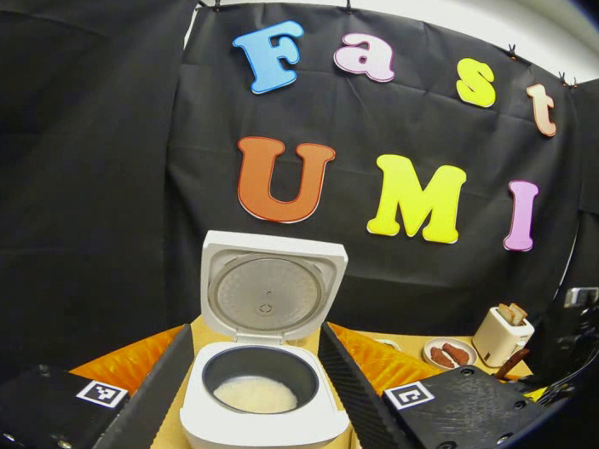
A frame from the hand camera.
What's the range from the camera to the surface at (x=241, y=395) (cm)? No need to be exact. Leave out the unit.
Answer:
42
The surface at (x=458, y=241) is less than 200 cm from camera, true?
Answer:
Yes
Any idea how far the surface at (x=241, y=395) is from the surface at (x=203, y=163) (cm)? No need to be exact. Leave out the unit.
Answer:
77
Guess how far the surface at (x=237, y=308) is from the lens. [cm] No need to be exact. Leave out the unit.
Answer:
45
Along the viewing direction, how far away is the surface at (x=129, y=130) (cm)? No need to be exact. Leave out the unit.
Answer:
63
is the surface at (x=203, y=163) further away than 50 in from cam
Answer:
No
